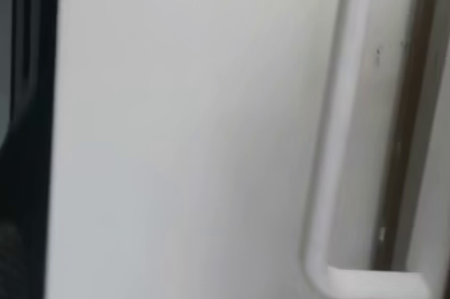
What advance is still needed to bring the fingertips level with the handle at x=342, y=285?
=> 2.6 inches
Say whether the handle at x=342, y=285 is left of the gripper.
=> no
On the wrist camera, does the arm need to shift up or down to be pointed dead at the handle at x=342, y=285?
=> down
